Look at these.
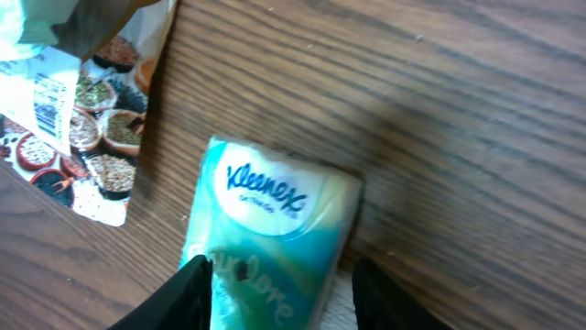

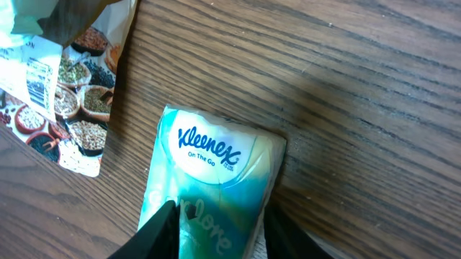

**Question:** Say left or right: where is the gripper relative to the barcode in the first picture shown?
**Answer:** right

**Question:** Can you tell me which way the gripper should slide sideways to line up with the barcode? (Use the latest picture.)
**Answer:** left

